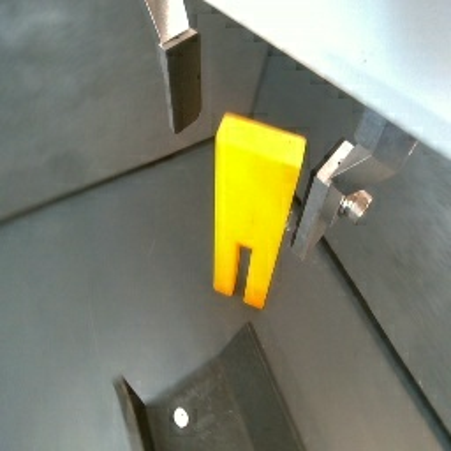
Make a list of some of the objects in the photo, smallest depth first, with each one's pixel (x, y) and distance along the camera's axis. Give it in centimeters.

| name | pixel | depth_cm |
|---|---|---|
| yellow block | [258, 166] | 16.7 |
| black metal bracket | [235, 400] | 23.4 |

